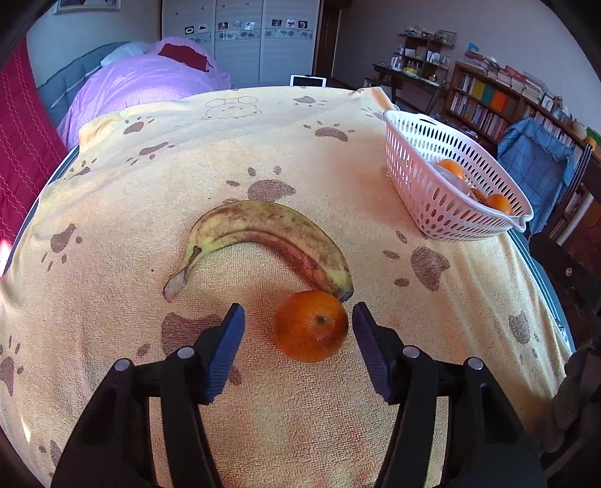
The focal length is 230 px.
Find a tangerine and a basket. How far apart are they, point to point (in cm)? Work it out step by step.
Tangerine: at (310, 321), depth: about 10.7 cm
Basket: at (445, 214), depth: about 15.0 cm
Offset in the image plane: about 12.3 cm
Depth offset = 15.0 - 10.7 = 4.3 cm
Straight-line distance = sqrt(offset in the image plane^2 + depth offset^2) = sqrt(12.3^2 + 4.3^2) = 13.0 cm
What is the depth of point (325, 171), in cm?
23.5
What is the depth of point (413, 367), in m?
0.06
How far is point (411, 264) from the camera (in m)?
0.17
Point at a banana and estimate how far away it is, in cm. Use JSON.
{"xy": [276, 226], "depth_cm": 15.3}
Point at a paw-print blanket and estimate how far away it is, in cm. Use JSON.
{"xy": [259, 158], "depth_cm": 23.8}
